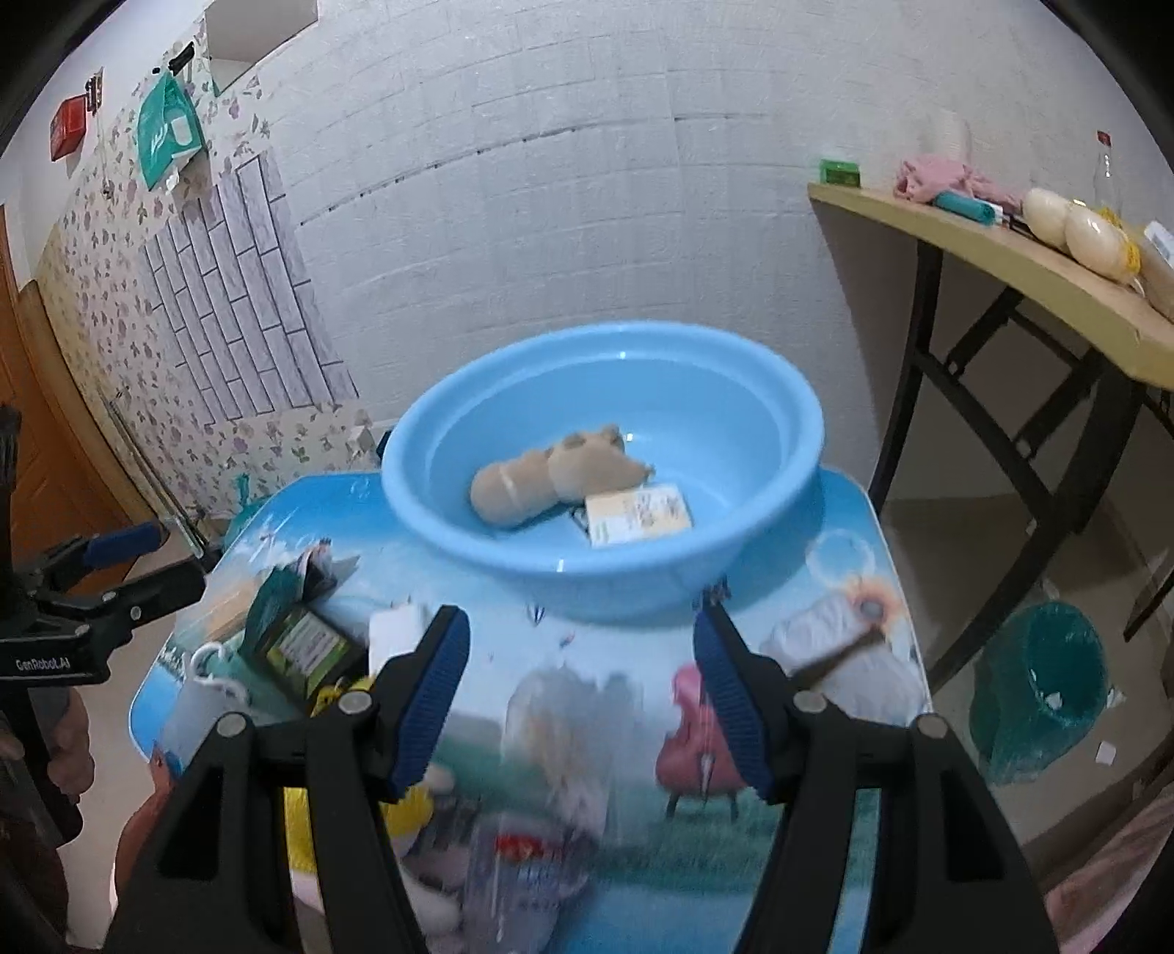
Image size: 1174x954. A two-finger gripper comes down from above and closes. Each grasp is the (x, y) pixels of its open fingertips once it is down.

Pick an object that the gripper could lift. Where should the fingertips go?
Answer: [[507, 748], [642, 773]]

